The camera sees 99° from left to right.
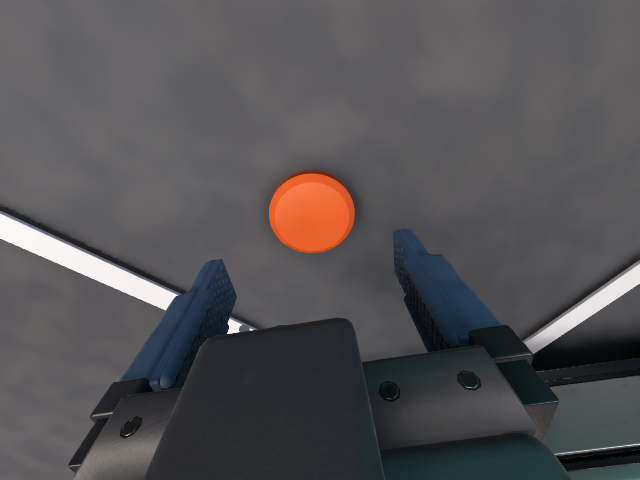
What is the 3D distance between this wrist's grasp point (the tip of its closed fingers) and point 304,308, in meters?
0.14

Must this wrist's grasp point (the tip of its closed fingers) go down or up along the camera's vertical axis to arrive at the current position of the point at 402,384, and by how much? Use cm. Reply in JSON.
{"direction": "down", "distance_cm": 1.9}

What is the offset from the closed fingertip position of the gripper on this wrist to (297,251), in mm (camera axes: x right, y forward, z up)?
(-16, 96, 4)

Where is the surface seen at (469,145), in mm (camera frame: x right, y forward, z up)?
(117, 215, 74)

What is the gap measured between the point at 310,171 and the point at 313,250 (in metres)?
0.07

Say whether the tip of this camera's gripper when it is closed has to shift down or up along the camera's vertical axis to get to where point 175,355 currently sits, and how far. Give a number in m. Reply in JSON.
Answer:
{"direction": "down", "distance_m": 0.026}

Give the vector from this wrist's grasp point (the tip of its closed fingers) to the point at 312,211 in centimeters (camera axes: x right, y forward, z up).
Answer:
(-0.1, 5.9, 3.7)

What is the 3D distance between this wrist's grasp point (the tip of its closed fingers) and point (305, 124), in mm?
110

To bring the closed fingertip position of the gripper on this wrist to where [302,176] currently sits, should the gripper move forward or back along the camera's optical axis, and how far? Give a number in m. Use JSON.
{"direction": "forward", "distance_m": 0.050}

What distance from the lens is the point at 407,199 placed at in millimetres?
234

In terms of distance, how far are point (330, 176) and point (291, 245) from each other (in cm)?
6.5

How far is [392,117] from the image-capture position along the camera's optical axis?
0.20 meters

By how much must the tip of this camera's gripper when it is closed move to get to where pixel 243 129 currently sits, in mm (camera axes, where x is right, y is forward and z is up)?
(-52, 46, 97)

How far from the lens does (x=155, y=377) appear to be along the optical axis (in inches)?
3.48

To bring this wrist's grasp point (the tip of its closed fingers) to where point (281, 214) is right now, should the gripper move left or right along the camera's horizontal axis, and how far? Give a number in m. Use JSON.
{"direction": "left", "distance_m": 0.025}

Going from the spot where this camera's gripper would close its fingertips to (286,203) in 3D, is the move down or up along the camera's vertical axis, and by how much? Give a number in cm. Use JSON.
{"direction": "up", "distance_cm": 4.3}

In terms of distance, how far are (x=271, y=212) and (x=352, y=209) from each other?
2.56 inches

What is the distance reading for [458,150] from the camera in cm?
21.6

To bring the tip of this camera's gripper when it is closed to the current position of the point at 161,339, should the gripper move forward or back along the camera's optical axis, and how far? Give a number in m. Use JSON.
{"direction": "back", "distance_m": 0.055}

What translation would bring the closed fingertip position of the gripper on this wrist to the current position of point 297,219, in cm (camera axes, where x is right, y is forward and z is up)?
(-1.3, 6.2, 3.1)
